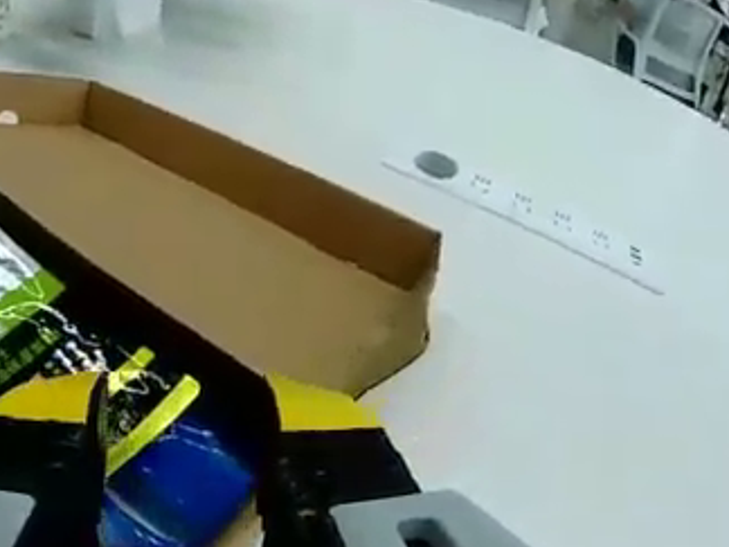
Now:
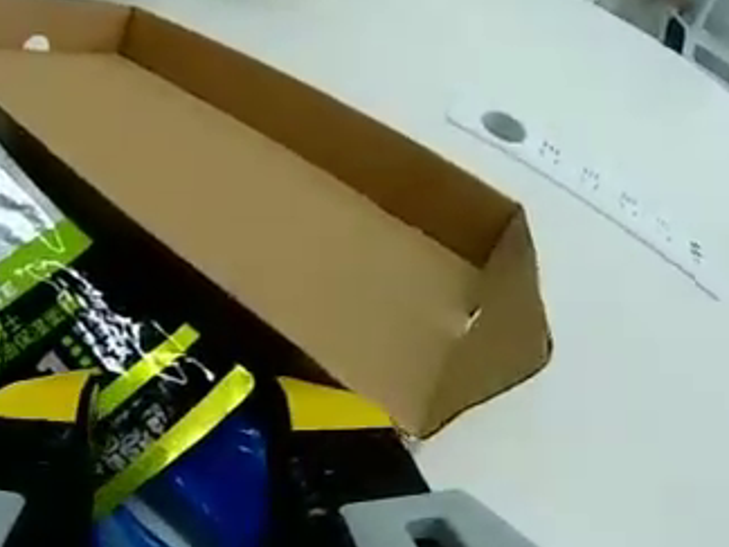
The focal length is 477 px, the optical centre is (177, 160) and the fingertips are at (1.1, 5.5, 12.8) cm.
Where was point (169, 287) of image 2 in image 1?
[133, 320]
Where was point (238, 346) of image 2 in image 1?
[188, 361]
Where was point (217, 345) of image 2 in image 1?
[170, 362]
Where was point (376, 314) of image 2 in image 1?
[302, 331]
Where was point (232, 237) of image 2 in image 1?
[180, 278]
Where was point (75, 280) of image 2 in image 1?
[53, 317]
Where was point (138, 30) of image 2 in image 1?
[96, 103]
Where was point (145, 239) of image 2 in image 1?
[110, 283]
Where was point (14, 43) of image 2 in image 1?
out of view
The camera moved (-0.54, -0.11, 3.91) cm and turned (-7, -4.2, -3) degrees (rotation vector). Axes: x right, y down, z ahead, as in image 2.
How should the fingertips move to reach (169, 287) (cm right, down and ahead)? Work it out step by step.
Same point in image 1: (133, 320)
Lens distortion: too large to triangulate
Depth by eye ≈ 14.6 cm
Right of the camera = (x - centre x) × depth / focal length = (169 - 177) × 14.6 / 477 = -0.2 cm
Down from the camera = (y - centre y) × depth / focal length = (287 - 160) × 14.6 / 477 = 3.9 cm
Offset = (right, down, depth) - fingertips = (-0.2, 3.9, 14.6) - (1.1, 5.5, 12.8) = (-1.3, -1.6, 1.8) cm
Is that point where the fingertips would close? no
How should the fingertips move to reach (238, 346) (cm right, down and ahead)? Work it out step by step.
Same point in image 1: (188, 361)
Lens distortion: too large to triangulate
Depth by eye ≈ 13.2 cm
Right of the camera ≈ 1.8 cm
Down from the camera ≈ 5.5 cm
Offset = (right, down, depth) - fingertips = (1.8, 5.5, 13.2) - (1.1, 5.5, 12.8) = (0.7, 0.0, 0.4) cm
Is that point where the fingertips would close? yes
